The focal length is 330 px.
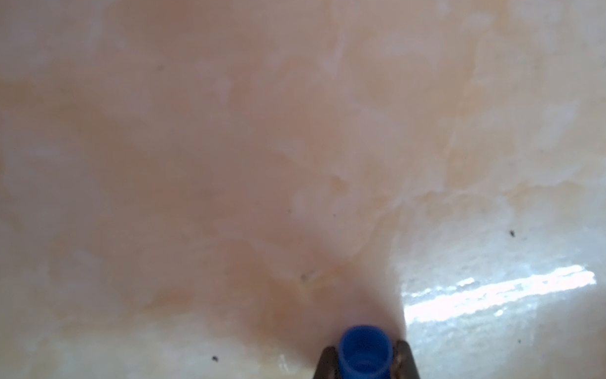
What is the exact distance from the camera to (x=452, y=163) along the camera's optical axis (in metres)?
0.075

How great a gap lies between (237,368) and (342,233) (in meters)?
0.052

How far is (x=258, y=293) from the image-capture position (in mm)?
95

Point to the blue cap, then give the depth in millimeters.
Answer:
[363,375], 84 millimeters

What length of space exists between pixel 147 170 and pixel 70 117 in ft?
0.065

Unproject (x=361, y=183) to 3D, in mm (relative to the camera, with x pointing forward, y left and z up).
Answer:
(80, -15, 2)

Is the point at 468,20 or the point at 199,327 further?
the point at 199,327

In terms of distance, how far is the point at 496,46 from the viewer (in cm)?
6.5

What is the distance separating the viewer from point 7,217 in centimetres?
9.7

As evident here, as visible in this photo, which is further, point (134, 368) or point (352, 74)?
point (134, 368)

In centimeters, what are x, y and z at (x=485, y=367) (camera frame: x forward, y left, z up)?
(9.3, -5.4, -4.9)

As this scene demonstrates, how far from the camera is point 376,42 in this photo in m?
0.069

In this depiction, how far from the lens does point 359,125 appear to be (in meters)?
0.076

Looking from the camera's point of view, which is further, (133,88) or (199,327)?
(199,327)

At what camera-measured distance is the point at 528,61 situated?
6.5 centimetres

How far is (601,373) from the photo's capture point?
0.088 meters

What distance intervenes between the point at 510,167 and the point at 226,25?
0.072m
